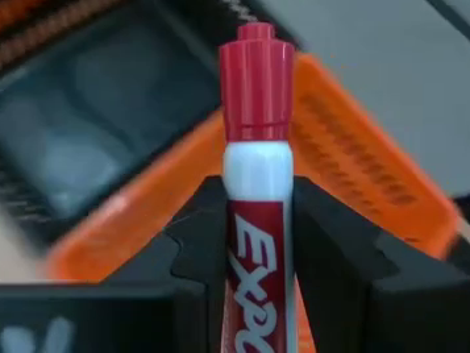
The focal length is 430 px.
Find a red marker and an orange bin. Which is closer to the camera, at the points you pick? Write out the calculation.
Red marker: at (254, 161), depth ~ 9.3 cm
Orange bin: at (360, 161), depth ~ 22.5 cm
Compare the depths: 9.3 < 22.5
Closer: red marker
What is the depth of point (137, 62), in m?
0.248
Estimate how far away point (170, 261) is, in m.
0.064
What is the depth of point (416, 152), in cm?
132.1
